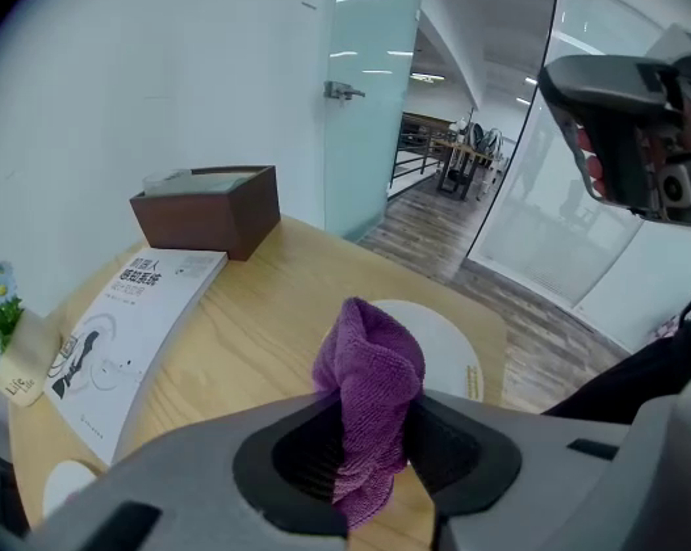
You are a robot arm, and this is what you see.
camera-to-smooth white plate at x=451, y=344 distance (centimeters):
17.7
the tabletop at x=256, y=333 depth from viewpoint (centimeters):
18.8
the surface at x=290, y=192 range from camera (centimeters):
94.1
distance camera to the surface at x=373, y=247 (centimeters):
160.2
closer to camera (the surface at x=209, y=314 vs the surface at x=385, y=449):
surface at x=385, y=449
